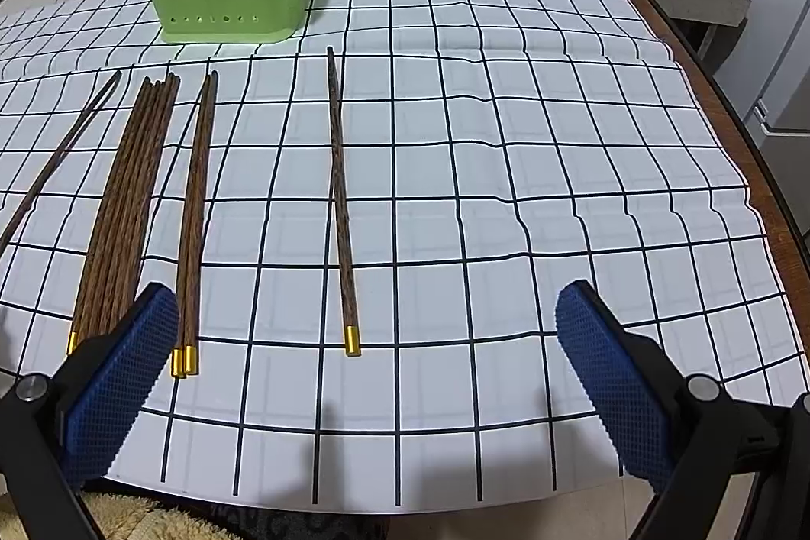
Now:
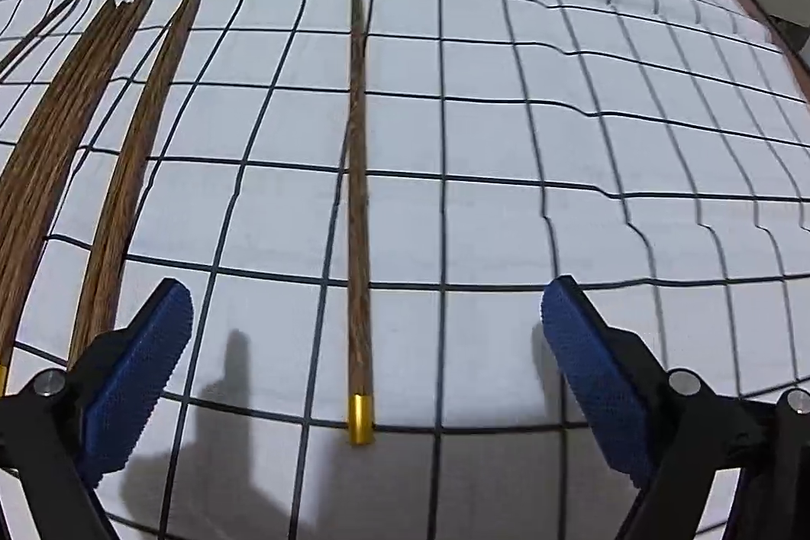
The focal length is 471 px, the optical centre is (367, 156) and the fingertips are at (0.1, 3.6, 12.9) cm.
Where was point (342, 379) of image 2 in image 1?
[340, 320]
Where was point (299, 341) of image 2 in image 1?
[313, 300]
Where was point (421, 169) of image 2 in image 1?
[380, 194]
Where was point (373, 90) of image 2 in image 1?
[348, 143]
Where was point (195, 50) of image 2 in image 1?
[222, 120]
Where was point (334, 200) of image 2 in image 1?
[328, 218]
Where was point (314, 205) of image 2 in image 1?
[316, 222]
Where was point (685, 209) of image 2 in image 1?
[563, 206]
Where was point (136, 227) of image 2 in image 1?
[204, 245]
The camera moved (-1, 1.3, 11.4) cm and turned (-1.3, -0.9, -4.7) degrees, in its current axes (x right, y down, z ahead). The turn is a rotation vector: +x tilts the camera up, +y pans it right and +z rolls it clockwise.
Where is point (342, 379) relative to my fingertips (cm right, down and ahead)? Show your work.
In image 1: (340, 320)
Lens distortion: too large to triangulate
Depth by eye: about 13.4 cm
Right of the camera: about -0.8 cm
Down from the camera: about 6.9 cm
Offset = (right, down, depth) - fingertips = (-0.8, 6.9, 13.4) - (0.1, 3.6, 12.9) = (-0.9, 3.3, 0.5) cm
If I closed now, would that point be between the fingertips? no
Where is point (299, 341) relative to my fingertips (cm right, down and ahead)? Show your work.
In image 1: (313, 300)
Lens distortion: small
Corrected for the turn = (313, 300) rotated by (1.3, 0.9, 4.7) degrees = (310, 284)
Shift in y = 284 - 341 = -57 px
Pixels from centre = 284 - 156 = 128 px
Depth = (focal length * move down - pixels from centre * move ahead) / shift = (471 * 1.3 - 128 * 11.4) / (-57) = (612.3 - 1459.2) / (-57) = -846.9 / (-57) = 14.9 cm
Right of the camera: about -2.3 cm
Down from the camera: about 6.2 cm
Offset = (right, down, depth) - fingertips = (-2.3, 6.2, 14.9) - (0.1, 3.6, 12.9) = (-2.4, 2.6, 2.0) cm
If I closed now, would that point be between the fingertips? no
